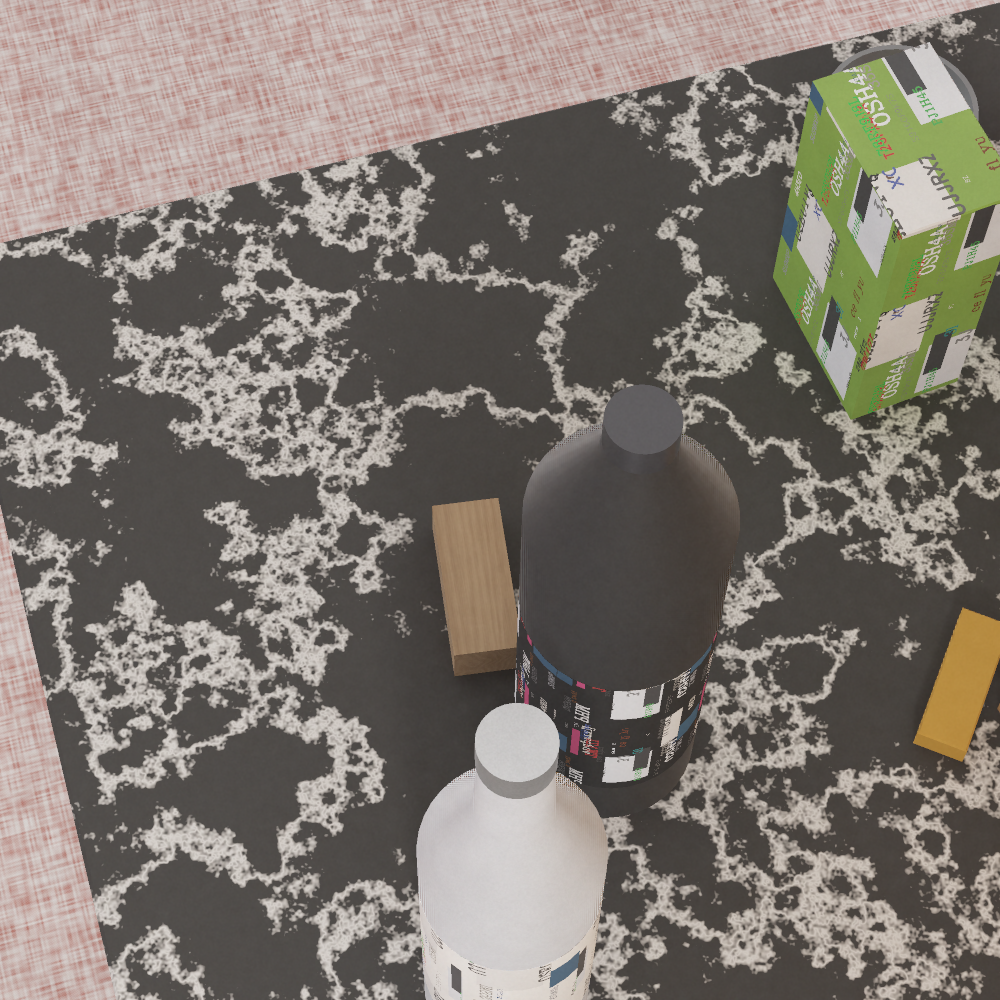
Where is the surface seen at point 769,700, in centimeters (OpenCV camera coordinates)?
(13.2, 9.9, 119.0)

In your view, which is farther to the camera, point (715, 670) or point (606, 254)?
point (606, 254)

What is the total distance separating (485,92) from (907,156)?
3.817 ft

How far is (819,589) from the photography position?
121.8 centimetres

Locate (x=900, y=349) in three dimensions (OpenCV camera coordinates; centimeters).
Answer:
(20.1, -7.5, 121.3)

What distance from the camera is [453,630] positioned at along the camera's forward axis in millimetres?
1178

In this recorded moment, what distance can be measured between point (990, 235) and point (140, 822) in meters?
0.491

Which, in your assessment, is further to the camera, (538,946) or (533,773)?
(538,946)

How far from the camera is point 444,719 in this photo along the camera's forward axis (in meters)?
1.184

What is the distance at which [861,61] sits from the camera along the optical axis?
1.347 meters

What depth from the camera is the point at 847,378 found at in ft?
4.088

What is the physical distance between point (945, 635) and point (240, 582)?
354 millimetres

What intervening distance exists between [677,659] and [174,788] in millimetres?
288

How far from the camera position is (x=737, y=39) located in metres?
2.286

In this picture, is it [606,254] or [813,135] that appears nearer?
[813,135]

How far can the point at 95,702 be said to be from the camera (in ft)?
3.890

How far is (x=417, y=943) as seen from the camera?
1.131m
